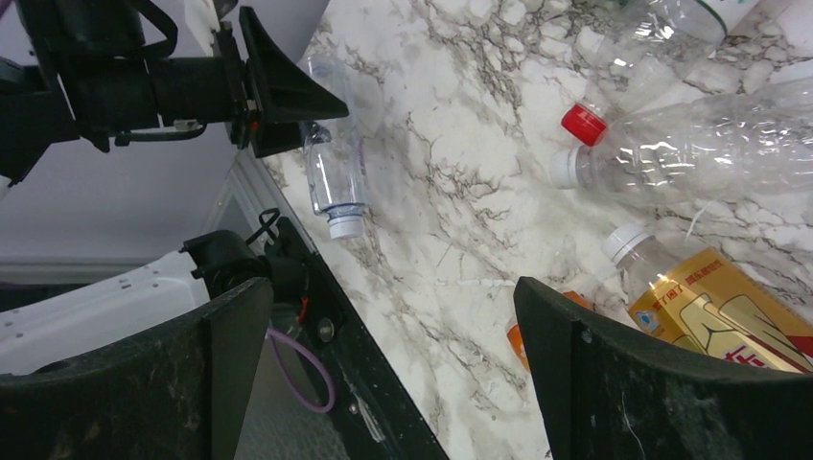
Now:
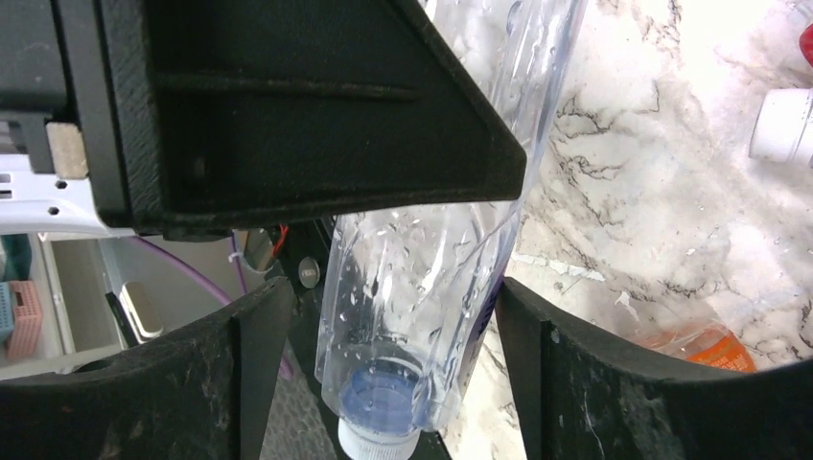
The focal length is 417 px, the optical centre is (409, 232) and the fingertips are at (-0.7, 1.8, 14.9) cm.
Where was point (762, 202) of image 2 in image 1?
[584, 215]
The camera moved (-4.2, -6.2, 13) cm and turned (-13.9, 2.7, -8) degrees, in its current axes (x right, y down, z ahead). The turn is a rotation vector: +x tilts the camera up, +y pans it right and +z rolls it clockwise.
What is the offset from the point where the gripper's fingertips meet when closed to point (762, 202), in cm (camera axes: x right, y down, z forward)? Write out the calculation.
Same point in image 1: (584, 215)
Lens distortion: small
With the camera's turn undone = (584, 215) rotated by (13.9, -2.7, 8) degrees = (574, 136)
Disparity in x = 574 - 762 = -188 px
Pixels from centre = 574 - 409 = 165 px
Depth = (focal length · move right - pixels from centre · move ahead) / disparity = (417 · (-4.2) - 165 · 13) / (-188) = (-1751.4 - 2145) / (-188) = -3896.4 / (-188) = 20.7 cm
Right of the camera ≈ 17.8 cm
Down from the camera ≈ -1.5 cm
Offset = (right, down, depth) - fingertips = (17.8, -1.5, 20.7) - (-0.7, 1.8, 14.9) = (18.5, -3.3, 5.8) cm
If I closed now, would that point be between the fingertips? no
